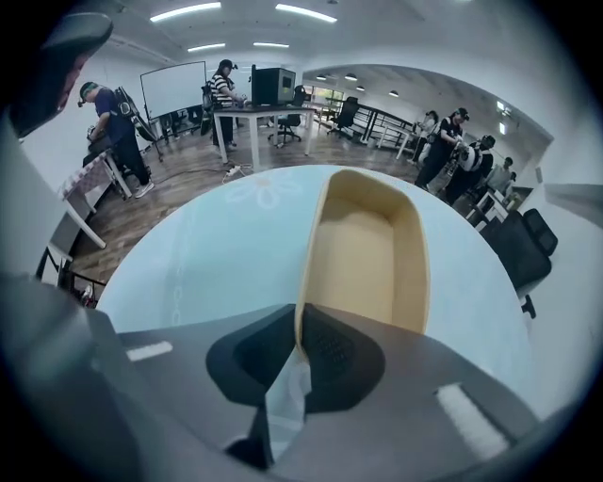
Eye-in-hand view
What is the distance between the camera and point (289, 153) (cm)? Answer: Roughly 212.0 cm.
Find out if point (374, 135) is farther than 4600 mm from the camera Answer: No.
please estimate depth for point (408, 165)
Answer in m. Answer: Roughly 2.739 m.
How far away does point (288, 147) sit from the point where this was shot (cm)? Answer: Roughly 231.5 cm.
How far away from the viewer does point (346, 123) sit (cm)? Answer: Roughly 299.4 cm.
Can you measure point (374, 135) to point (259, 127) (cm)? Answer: Roughly 300.4 cm.
